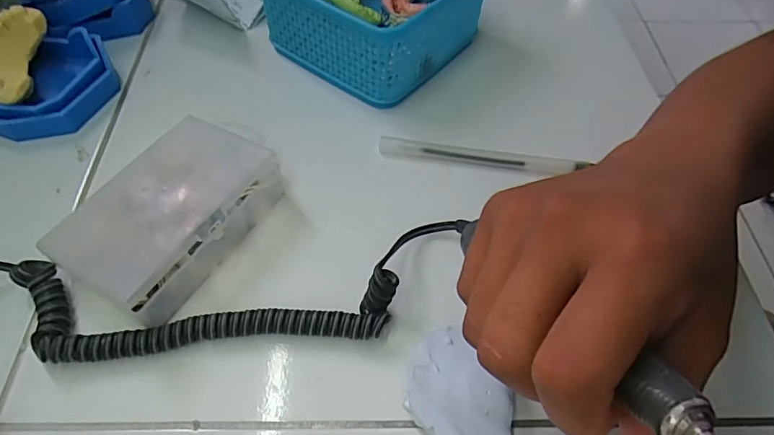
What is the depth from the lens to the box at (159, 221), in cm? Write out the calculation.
Opposite edges: (246, 137), (92, 290)
True size across the line of sight ~ 12.5 cm
Apparent size = sqrt((246 - 92)**2 + (290 - 137)**2) = 217 px
Focal length ~ 480 px
Depth = focal length * true size / apparent size = 480 * 12.5 / 217 = 27.6 cm
